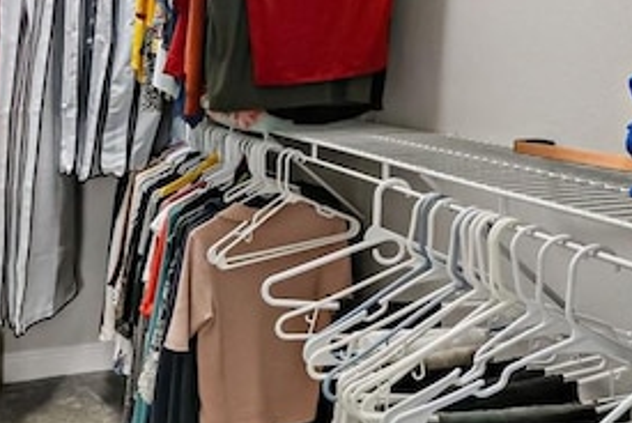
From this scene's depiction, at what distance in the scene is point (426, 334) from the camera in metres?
1.10

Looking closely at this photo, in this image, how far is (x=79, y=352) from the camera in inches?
124

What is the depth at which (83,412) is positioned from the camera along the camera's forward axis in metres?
2.79

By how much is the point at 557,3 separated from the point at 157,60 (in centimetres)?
121

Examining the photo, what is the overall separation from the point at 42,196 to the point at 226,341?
1242 mm

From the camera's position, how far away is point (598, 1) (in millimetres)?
1209

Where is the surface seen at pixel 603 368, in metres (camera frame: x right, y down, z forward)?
(0.42, 0.23, 1.14)

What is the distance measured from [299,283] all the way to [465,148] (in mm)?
498

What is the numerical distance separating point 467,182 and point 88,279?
2.47 m

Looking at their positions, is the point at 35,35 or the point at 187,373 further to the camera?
the point at 35,35

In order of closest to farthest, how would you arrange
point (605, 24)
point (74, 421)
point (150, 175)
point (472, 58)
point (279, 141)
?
point (605, 24), point (472, 58), point (279, 141), point (150, 175), point (74, 421)

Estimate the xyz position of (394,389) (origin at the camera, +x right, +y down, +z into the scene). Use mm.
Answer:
(110, 258, 1103)

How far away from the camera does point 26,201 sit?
98.5 inches

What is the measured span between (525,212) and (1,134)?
1855mm

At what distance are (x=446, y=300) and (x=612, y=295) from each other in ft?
0.96

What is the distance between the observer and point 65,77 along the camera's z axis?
2468mm

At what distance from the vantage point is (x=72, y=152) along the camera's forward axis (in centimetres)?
251

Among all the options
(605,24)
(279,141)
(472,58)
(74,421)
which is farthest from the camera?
(74,421)

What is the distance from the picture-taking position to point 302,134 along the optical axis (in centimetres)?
163

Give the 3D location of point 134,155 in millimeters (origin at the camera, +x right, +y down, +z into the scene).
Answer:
(-671, -209, 2587)

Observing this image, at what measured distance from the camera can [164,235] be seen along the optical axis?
1.76m

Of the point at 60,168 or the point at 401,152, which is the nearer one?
the point at 401,152

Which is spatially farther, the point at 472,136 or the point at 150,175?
the point at 150,175
